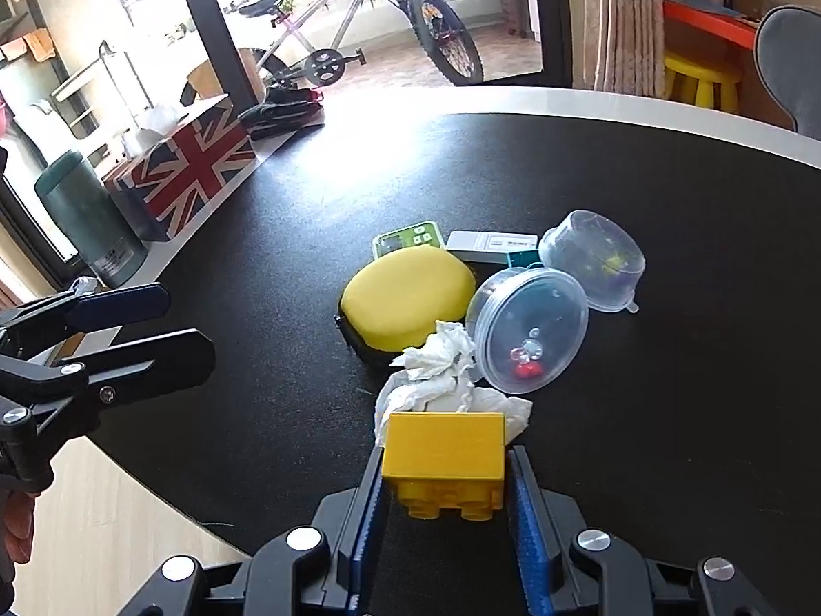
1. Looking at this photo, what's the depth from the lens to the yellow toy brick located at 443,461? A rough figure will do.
11cm
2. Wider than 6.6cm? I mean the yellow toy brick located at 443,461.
nope
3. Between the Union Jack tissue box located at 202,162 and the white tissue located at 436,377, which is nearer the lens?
the white tissue
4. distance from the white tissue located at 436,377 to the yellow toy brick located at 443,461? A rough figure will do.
6cm
